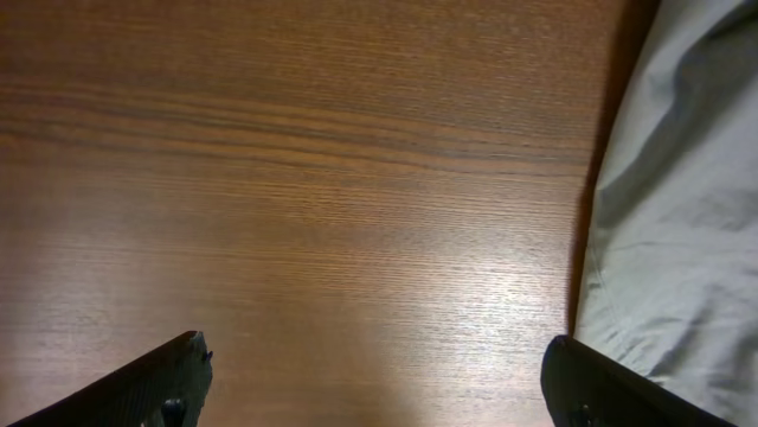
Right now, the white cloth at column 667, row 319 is 31.7cm from the gripper tips.
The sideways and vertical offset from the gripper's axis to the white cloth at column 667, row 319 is 23.2cm right and 13.3cm down.
